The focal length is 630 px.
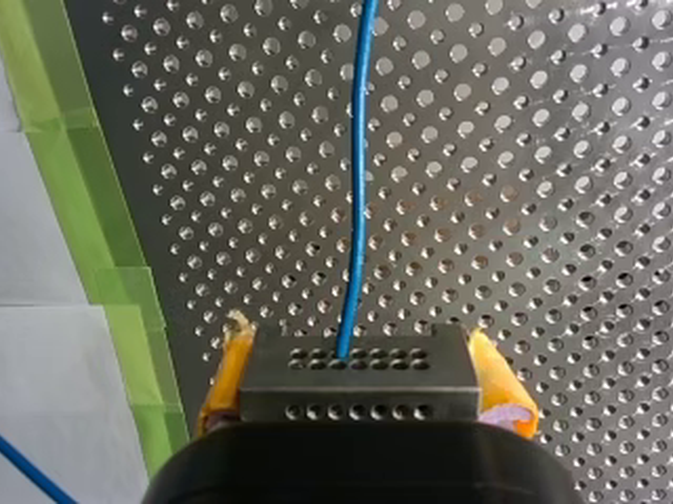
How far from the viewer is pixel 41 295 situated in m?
0.442

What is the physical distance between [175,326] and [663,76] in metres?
0.328

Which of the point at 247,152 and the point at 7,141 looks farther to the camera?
the point at 7,141

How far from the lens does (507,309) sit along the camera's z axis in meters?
0.387

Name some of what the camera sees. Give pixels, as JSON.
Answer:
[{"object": "blue cable", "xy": [358, 190]}]

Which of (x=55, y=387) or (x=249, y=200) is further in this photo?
(x=55, y=387)

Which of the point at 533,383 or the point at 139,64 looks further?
the point at 533,383

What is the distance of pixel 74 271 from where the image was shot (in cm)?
43.0

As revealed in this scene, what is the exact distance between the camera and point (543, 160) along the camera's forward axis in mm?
351

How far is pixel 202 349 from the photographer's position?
1.428 feet

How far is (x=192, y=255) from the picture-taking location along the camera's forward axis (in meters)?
0.409

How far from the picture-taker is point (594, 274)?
369 mm

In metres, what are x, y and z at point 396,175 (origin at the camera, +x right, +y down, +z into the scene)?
(0.035, -0.045, 0.370)

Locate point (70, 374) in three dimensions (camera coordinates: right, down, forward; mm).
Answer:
(-195, 90, 467)

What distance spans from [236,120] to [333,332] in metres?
0.149

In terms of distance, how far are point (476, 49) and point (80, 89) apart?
0.752 feet

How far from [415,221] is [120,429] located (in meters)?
0.277

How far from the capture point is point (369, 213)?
379 mm
